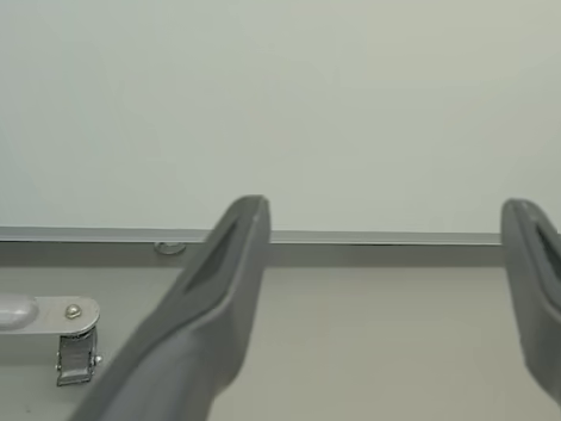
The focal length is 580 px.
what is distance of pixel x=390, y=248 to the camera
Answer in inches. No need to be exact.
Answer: Close to 29 in.
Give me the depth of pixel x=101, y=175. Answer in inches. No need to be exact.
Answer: The depth is 26 in.
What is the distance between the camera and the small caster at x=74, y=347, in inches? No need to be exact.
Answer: Around 23 in.
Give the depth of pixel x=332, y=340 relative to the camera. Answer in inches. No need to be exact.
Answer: Maybe 24 in.
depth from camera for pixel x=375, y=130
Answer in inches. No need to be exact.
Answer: I'd estimate 25 in.
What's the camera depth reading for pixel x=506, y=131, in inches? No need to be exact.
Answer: Its depth is about 25 in.
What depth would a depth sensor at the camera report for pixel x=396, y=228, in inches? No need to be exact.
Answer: 29 in.
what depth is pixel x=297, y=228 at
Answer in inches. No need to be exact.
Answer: Pixel x=297, y=228 sits about 29 in away.
